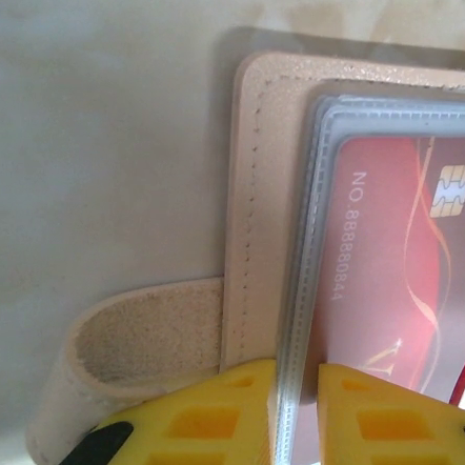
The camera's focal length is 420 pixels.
Should a person facing the camera turn left to look at the credit card at x=418, y=280? Answer: Yes
If the hand sits mid-frame, which side of it, left or right, has less room to spare because of the credit card at x=418, y=280? Answer: Right
